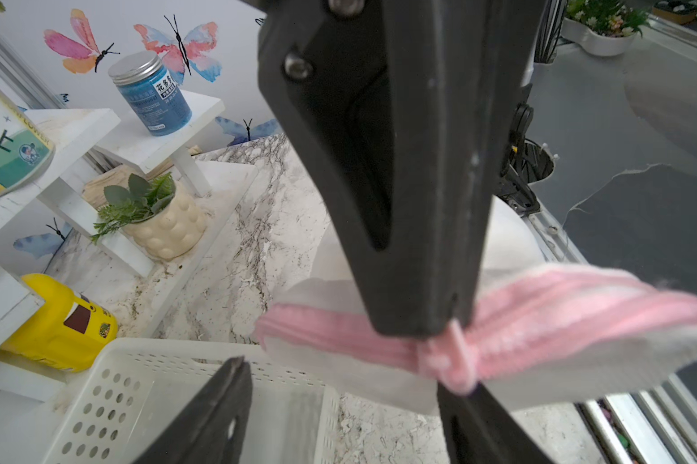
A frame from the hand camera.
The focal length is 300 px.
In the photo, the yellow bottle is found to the left of the gripper.
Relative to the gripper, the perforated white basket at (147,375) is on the left.
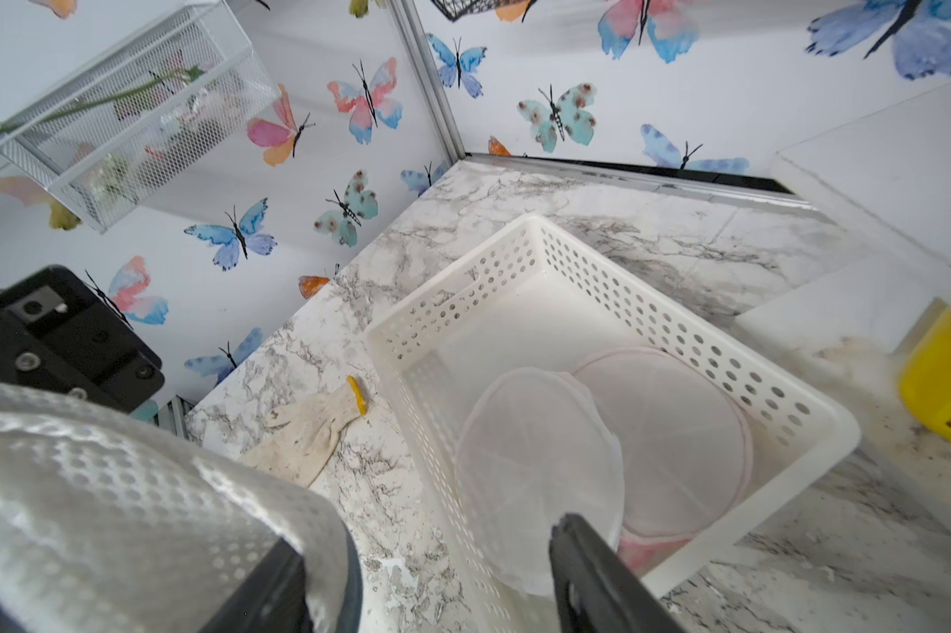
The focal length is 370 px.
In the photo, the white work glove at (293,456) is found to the left of the gripper.
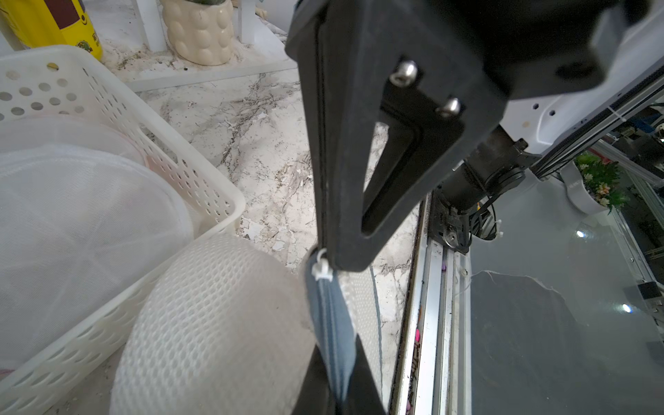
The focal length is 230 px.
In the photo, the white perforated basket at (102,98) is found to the left of the gripper.
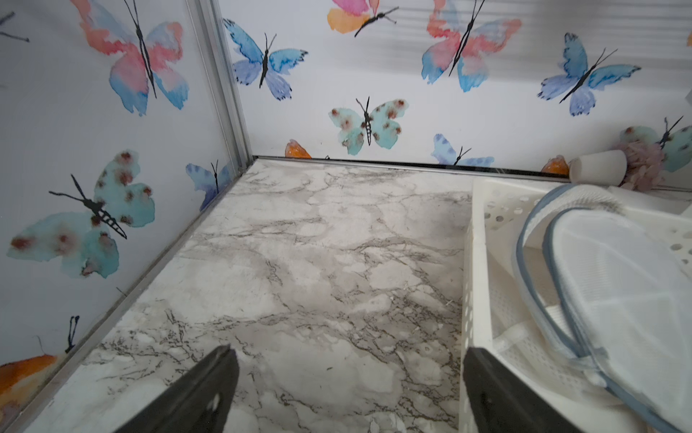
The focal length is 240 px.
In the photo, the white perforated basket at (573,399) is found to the right of the gripper.
